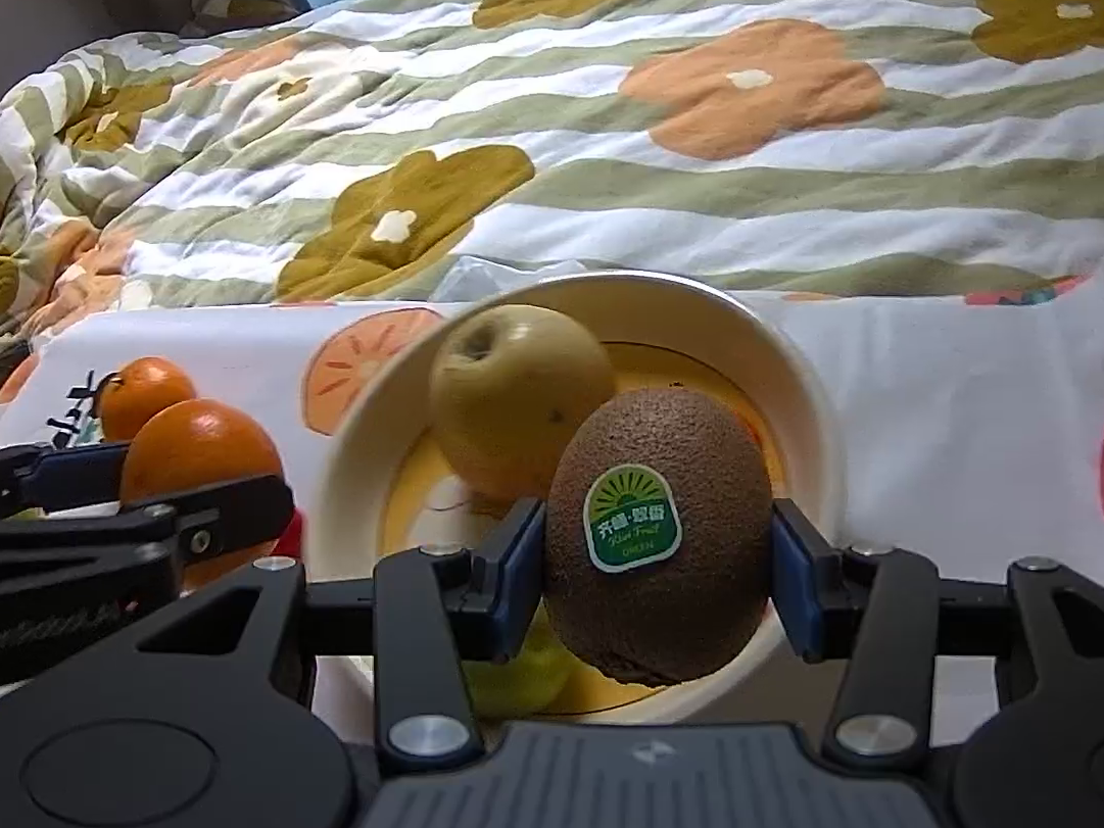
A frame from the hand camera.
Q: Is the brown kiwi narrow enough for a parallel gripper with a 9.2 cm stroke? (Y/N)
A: Y.
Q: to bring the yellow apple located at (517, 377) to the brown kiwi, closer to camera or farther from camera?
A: closer
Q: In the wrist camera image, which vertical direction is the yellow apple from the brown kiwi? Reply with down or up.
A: up
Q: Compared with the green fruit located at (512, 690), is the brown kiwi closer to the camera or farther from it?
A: closer
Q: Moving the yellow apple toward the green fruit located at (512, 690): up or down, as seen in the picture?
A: down
